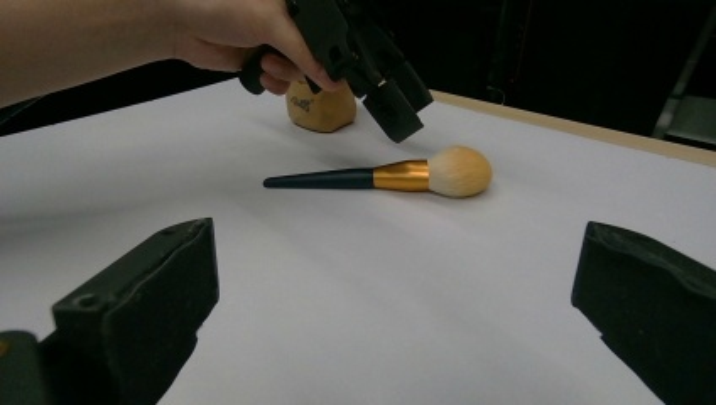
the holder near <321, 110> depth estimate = 41.3 cm
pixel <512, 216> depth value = 28.0 cm
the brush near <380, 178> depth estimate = 31.2 cm
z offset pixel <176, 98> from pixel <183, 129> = 10.5 cm
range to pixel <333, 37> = 22.4 cm
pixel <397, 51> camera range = 28.9 cm
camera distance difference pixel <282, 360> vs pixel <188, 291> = 11.7 cm
